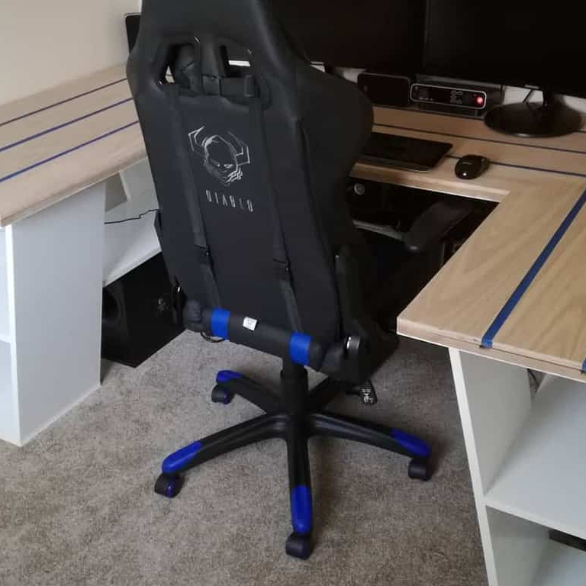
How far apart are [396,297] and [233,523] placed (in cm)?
66

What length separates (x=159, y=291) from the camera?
230 cm

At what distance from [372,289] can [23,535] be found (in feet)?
3.28

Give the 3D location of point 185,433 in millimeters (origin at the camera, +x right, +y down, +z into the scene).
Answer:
(-285, 371, 2040)

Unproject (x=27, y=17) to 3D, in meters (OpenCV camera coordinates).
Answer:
(-0.76, -0.79, 2.20)

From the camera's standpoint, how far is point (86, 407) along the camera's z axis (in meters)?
2.15

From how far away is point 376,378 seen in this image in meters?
2.20

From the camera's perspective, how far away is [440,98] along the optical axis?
201 cm

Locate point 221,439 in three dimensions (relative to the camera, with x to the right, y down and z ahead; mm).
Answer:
(-173, 357, 1872)

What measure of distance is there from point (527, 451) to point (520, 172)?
0.61 m

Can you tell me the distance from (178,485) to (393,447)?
53cm

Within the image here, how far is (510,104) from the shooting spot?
6.65ft

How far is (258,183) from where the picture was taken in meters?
1.32

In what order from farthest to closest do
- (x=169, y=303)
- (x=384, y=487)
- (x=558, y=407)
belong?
1. (x=169, y=303)
2. (x=384, y=487)
3. (x=558, y=407)

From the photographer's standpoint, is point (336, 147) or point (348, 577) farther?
point (348, 577)

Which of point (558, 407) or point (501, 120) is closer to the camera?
point (558, 407)

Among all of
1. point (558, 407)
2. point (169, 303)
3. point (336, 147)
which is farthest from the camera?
point (169, 303)

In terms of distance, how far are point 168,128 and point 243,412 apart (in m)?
0.96

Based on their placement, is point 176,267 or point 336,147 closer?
point 336,147

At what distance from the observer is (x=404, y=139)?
1.80 meters

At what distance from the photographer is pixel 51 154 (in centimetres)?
185

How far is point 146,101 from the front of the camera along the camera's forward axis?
136cm

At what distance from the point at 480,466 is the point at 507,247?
1.27 ft
